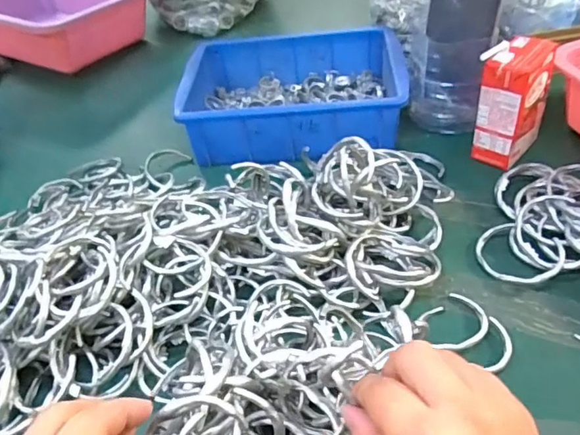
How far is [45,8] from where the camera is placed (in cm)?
90.7

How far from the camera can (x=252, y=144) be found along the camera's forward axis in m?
0.53

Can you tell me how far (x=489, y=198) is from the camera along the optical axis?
47.4 cm

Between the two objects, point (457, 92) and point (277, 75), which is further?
point (277, 75)

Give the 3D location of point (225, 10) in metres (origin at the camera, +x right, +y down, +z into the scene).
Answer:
(-0.104, -0.334, 0.806)

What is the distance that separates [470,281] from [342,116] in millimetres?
204

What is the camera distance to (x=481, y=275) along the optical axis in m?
0.41

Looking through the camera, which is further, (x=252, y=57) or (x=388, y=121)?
(x=252, y=57)

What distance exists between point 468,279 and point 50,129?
1.901ft

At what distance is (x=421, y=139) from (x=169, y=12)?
1.624 feet

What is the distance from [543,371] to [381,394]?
0.17 meters

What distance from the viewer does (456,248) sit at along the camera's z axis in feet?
1.42

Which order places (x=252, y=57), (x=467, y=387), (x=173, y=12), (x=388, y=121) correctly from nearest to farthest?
(x=467, y=387)
(x=388, y=121)
(x=252, y=57)
(x=173, y=12)

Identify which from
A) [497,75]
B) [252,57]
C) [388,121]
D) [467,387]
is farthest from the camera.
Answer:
[252,57]

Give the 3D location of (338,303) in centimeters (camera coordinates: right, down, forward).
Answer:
(3.7, 6.6, 38.2)

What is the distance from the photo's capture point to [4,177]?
1.985 feet

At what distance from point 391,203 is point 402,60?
0.19 meters

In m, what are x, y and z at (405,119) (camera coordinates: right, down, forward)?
(0.133, -0.113, 0.576)

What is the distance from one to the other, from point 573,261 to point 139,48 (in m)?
0.71

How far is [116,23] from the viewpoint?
75.0 cm

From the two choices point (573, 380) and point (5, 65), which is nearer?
point (573, 380)

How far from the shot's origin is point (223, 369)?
0.28 meters

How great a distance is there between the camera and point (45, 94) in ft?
2.43
